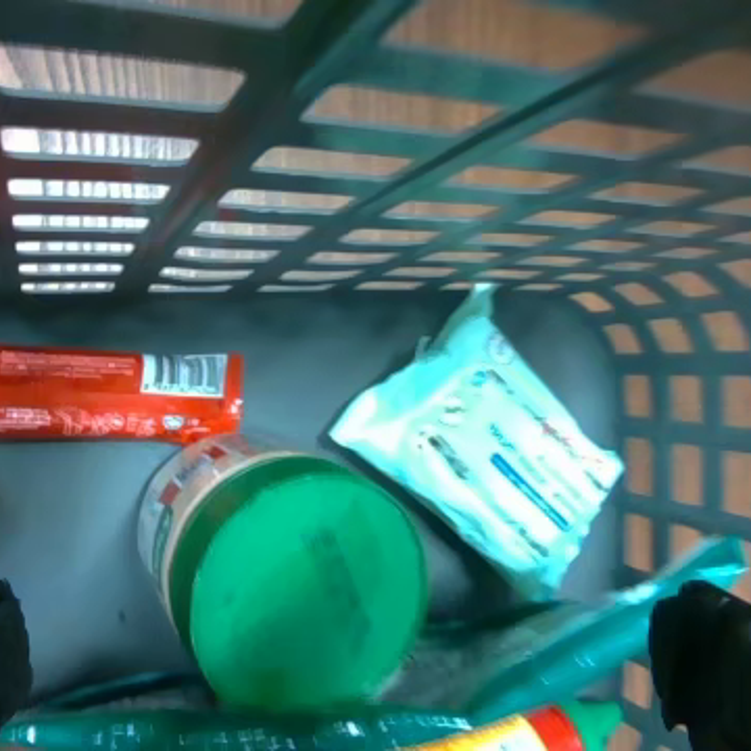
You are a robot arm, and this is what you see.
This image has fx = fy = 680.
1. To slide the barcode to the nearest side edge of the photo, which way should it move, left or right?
left
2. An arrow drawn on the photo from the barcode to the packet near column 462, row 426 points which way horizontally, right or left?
right
